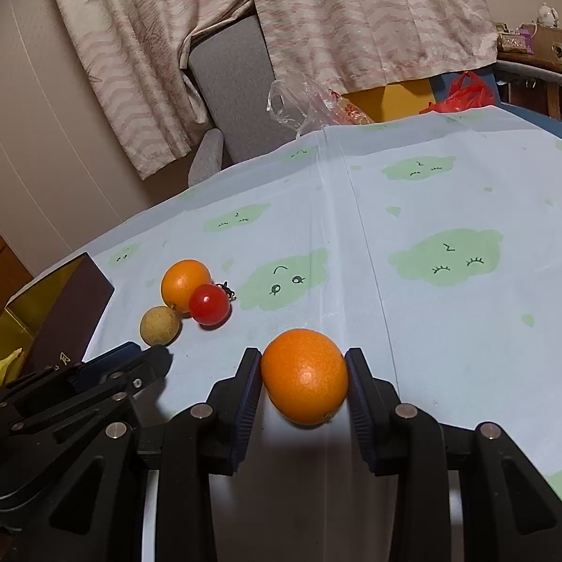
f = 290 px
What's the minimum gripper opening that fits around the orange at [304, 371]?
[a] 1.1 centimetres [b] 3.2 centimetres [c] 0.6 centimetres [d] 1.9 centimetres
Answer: b
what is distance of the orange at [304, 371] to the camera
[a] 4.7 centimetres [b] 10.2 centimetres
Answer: b
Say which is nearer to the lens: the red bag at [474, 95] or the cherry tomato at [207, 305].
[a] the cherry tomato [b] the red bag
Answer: a
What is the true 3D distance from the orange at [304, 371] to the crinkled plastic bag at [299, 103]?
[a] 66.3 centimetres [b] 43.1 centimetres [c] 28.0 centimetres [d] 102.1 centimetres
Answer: a
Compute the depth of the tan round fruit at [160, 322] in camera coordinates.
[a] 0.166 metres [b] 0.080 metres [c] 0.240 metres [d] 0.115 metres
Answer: a
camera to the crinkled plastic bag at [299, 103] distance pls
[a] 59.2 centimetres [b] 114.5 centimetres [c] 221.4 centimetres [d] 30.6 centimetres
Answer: a
